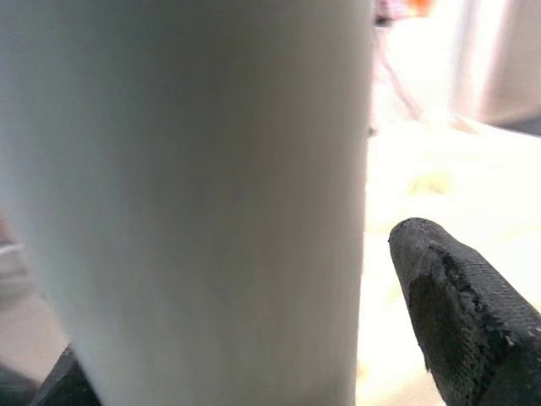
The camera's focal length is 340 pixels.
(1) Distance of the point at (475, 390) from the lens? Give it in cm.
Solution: 5.8
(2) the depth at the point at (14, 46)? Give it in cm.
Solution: 4.5
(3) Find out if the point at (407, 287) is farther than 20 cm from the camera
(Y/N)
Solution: N.
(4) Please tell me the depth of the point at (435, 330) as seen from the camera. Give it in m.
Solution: 0.068
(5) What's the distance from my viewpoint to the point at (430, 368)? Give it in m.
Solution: 0.070
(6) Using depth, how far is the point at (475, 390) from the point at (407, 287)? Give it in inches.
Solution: 1.0
